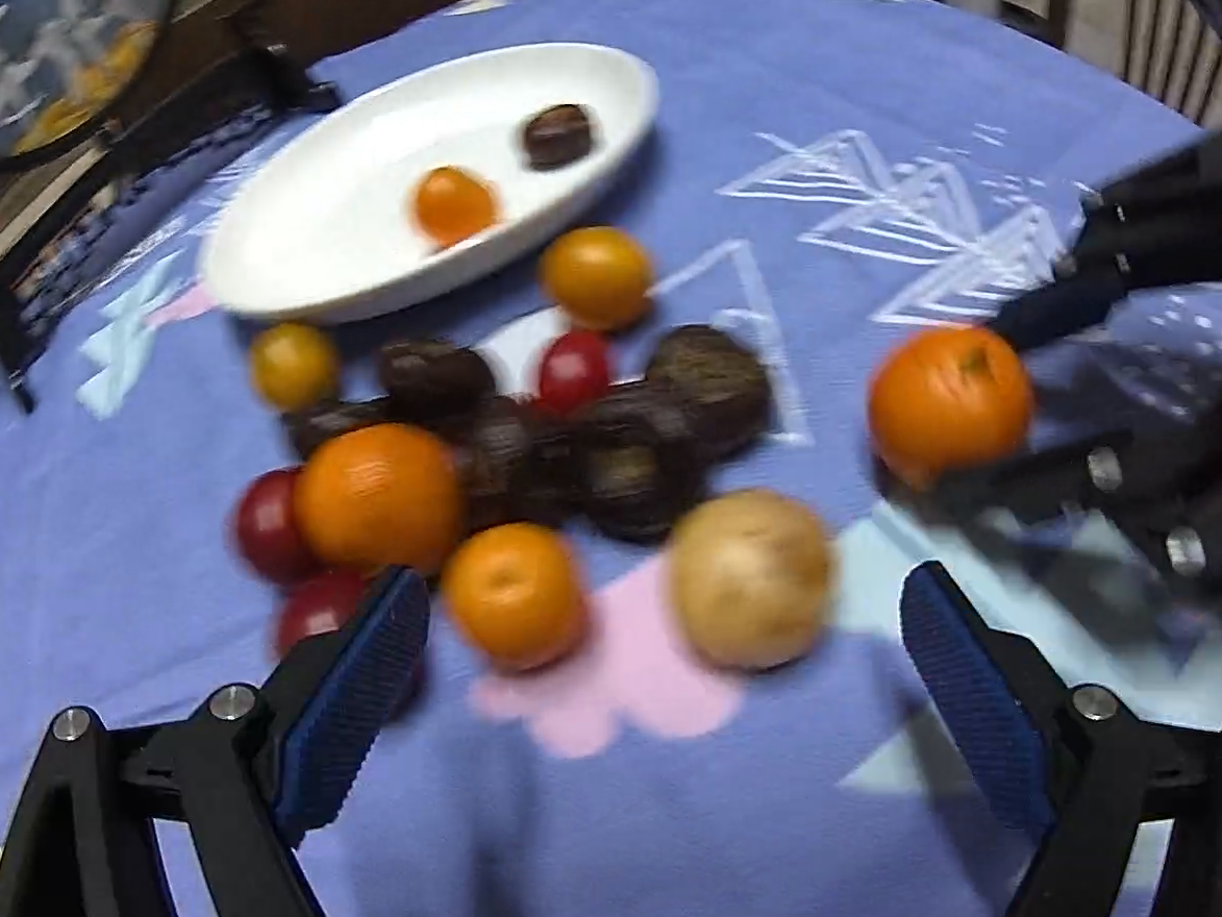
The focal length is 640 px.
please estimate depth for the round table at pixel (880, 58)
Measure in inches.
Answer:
13.5 inches
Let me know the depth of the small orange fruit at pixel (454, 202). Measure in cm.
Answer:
24.8 centimeters
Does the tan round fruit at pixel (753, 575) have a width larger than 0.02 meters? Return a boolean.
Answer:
True
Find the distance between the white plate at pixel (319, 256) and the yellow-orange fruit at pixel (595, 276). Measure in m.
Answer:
0.182 meters
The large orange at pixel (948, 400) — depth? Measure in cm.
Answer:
14.0 centimeters
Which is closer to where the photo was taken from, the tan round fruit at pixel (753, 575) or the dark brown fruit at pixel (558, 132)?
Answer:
The tan round fruit
